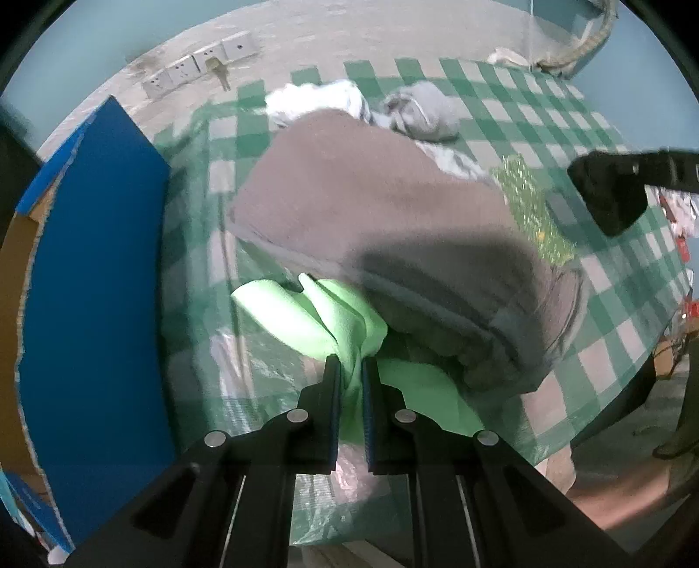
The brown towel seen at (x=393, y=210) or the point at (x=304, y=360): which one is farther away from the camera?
the point at (x=304, y=360)
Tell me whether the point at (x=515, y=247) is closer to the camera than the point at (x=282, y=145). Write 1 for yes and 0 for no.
1
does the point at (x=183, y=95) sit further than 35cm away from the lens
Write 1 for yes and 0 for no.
1
